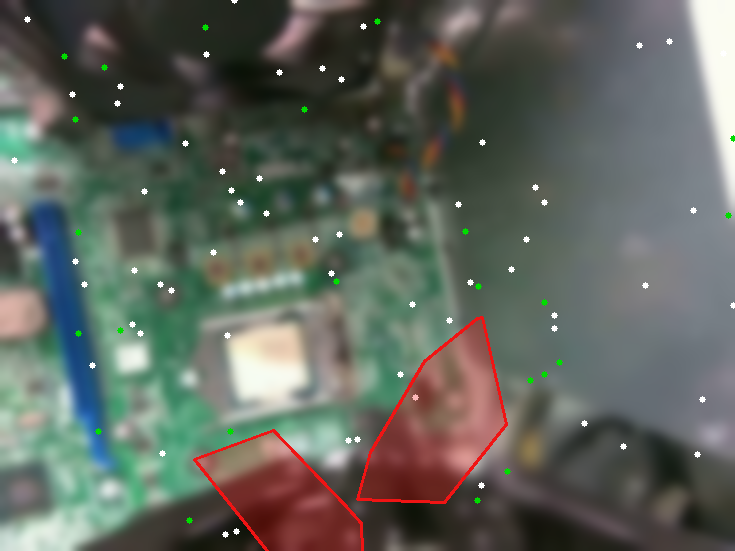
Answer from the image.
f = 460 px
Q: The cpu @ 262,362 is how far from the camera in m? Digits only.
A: 0.200
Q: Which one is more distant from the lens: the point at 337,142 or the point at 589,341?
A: point at 337,142
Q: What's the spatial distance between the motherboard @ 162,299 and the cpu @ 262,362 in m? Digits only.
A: 0.052
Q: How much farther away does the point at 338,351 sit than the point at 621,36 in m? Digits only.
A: 0.110
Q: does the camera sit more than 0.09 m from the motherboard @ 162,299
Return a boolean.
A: true
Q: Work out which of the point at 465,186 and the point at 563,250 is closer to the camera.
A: point at 563,250
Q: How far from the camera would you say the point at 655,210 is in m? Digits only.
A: 0.099
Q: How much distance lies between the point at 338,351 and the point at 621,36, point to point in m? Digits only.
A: 0.155
